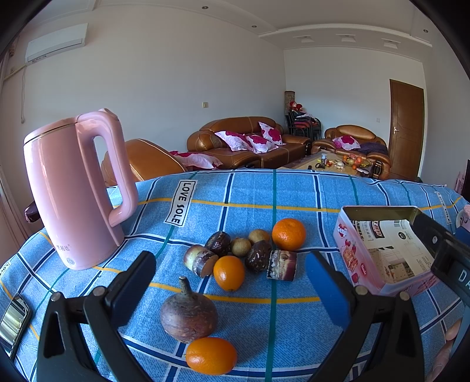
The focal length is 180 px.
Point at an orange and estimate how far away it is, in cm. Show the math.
Position in the image: (228, 272)
Edge pixels: (212, 273), (245, 273)
Apparent size = 245 − 212 = 33 px
True size ≈ 3.5 cm
Depth = focal length × true size ÷ apparent size = 180 × 3.5 ÷ 33 = 19.1 cm
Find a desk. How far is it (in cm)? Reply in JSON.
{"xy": [294, 194], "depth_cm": 29.4}
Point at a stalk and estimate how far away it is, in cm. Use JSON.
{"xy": [199, 261], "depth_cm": 18.9}
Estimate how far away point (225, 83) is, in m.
2.53
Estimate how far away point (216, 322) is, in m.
0.13
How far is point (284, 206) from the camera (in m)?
0.29
